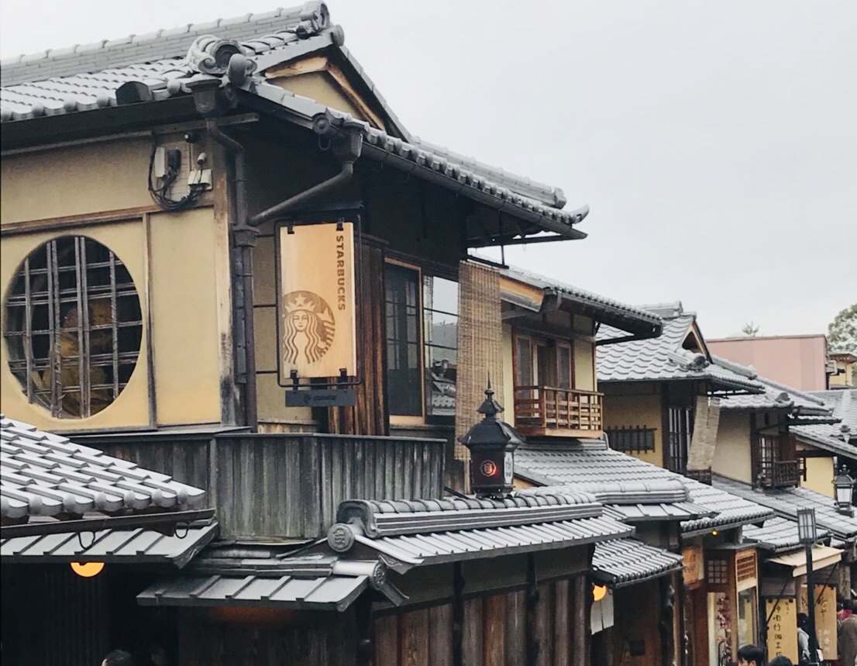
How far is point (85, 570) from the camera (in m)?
11.320
